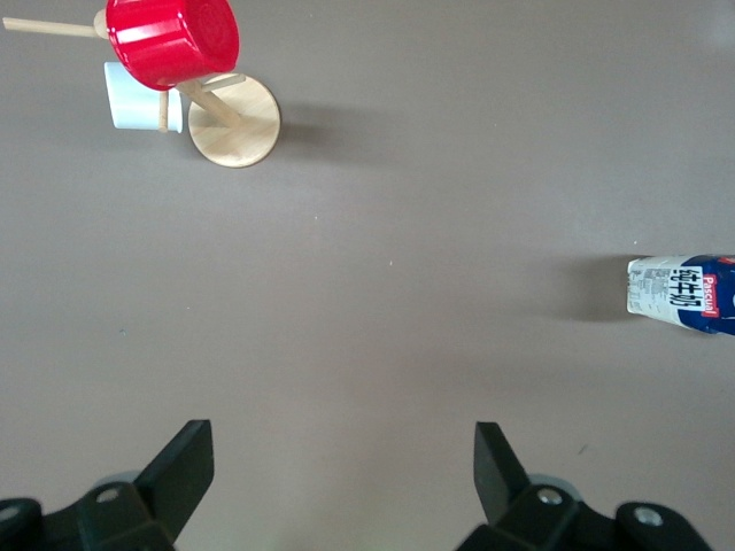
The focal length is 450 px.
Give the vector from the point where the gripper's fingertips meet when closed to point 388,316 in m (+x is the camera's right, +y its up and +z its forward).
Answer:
(0.035, 0.011, 0.471)

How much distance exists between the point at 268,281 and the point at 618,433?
0.552 metres

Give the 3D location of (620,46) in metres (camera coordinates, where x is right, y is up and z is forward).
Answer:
(0.335, 0.314, 0.592)

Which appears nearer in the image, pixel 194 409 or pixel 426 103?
pixel 426 103

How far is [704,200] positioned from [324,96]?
1.779ft

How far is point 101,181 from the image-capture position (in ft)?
2.062

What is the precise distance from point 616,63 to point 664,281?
301 millimetres

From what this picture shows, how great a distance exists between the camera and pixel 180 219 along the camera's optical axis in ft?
2.070

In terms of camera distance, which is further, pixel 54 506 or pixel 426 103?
pixel 54 506

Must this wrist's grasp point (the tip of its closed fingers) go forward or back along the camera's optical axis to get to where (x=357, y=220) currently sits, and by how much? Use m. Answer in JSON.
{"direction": "forward", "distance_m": 0.460}

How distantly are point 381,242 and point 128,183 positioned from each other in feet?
1.215

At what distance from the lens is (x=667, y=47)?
590mm

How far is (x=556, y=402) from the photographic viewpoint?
64.0cm

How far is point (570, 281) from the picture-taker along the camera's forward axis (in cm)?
62.4

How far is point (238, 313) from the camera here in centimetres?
64.2

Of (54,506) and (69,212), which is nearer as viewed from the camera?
(69,212)

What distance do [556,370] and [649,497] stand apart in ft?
0.785

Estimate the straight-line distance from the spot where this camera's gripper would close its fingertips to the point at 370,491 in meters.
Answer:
0.557

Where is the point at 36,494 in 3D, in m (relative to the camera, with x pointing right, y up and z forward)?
(-0.512, -0.327, 0.676)

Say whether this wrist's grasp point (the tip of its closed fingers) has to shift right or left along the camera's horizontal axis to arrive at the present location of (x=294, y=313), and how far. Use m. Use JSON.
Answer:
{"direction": "left", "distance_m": 0.099}

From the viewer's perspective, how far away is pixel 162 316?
64.5 centimetres

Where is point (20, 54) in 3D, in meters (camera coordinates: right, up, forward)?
(-0.486, 0.313, 0.614)

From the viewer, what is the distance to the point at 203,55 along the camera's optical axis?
330 millimetres

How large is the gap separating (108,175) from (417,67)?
18.06 inches

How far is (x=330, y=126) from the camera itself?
61.3 cm
